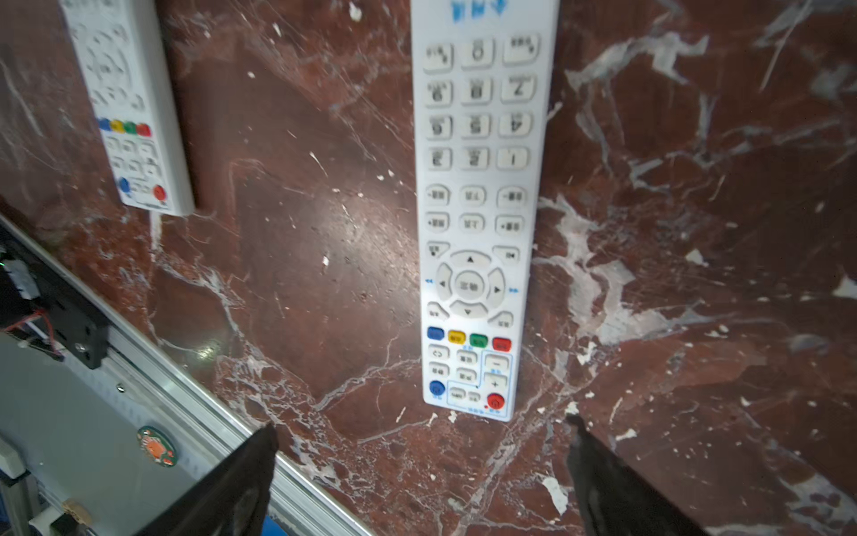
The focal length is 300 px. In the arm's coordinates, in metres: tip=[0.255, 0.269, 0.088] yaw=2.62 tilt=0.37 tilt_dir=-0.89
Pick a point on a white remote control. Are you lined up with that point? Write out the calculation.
White remote control: pixel (114, 28)
Going straight down, the gripper lands at: (455, 341)
Error right in the image: about -0.174 m
Error up in the image: about 0.136 m
Image right, in the arm's axes = (cos(yaw), sin(yaw)) = (cos(2.62), sin(2.62)) = (-0.867, 0.498)
Image up, in the arm's axes = (-sin(yaw), cos(yaw)) = (-0.498, -0.867)
Move = error right * image right + error up * image up = -0.174 * (-0.867, 0.498) + 0.136 * (-0.498, -0.867) = (0.083, -0.205) m
Target = tip + move = (0.255, 0.269) + (0.083, -0.205) = (0.338, 0.064) m
Length of the move = sqrt(0.083^2 + (-0.205)^2) = 0.221 m
Lined up (within 0.02 m)? 0.221 >= 0.02, so no
